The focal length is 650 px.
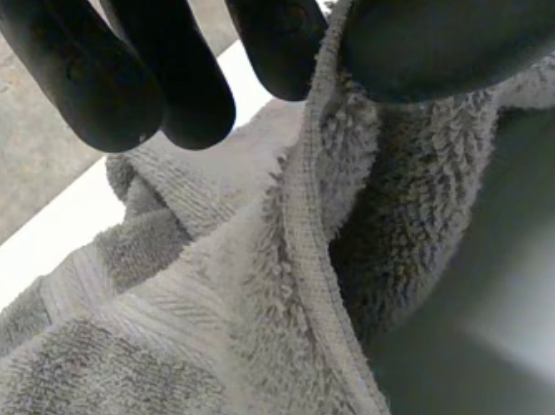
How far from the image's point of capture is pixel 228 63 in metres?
0.715

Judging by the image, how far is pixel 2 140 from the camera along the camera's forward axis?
2.281ft

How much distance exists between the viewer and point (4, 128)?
692 millimetres

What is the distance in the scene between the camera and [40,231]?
0.659 metres
